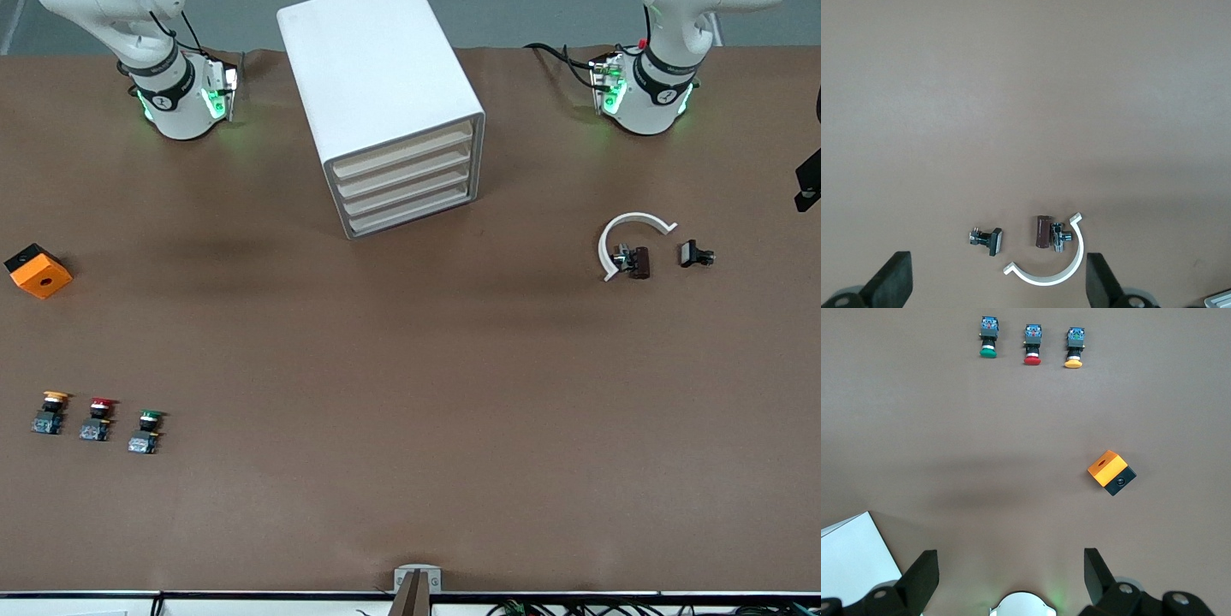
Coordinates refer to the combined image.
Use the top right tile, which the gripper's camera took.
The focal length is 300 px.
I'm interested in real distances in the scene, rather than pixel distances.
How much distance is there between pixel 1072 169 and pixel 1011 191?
0.439ft

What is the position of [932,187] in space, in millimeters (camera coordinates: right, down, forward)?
(-196, 70, 613)

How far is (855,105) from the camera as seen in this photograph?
1.962 feet

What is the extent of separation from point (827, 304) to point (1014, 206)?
1.701 feet

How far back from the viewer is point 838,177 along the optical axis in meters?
0.610

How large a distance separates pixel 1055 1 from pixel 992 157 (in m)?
0.332

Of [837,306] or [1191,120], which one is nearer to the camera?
[837,306]

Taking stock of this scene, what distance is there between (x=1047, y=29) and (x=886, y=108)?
0.361m

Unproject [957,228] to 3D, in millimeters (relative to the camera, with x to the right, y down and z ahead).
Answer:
(-145, 156, 620)

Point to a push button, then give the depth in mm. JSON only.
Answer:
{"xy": [987, 238], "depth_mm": 600}

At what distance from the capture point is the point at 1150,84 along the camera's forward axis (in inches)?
23.50

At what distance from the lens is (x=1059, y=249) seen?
60.9 cm

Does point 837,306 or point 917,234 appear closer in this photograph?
point 837,306

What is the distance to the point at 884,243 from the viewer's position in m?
0.622

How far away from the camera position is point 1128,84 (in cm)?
59.7

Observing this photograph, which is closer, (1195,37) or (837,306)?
(837,306)

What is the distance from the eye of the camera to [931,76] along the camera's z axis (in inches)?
23.39

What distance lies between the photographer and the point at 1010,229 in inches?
24.42
